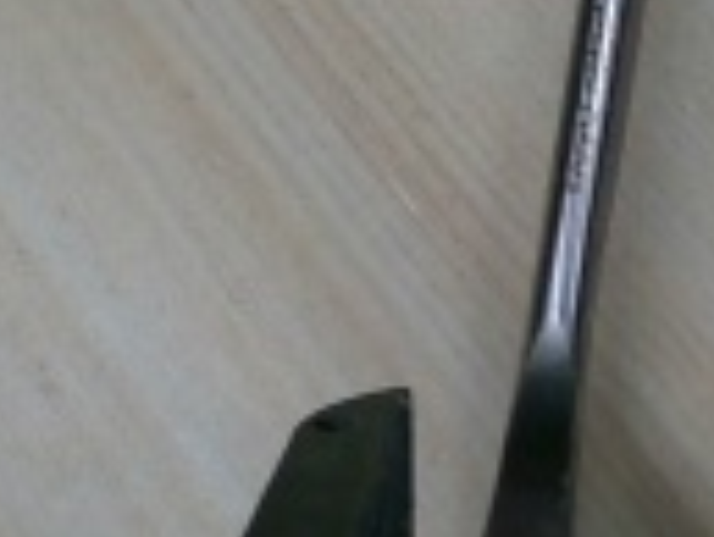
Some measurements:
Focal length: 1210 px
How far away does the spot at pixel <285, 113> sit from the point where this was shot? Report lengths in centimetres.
Close to 15 centimetres.
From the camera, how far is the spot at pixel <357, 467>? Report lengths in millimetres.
86 millimetres or so.
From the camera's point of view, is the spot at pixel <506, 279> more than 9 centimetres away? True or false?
True.
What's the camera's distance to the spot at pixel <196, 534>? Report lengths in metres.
Its depth is about 0.14 metres.
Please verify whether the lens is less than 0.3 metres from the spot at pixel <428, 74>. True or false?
True.
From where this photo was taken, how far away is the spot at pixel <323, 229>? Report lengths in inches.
Somewhere near 6 inches.
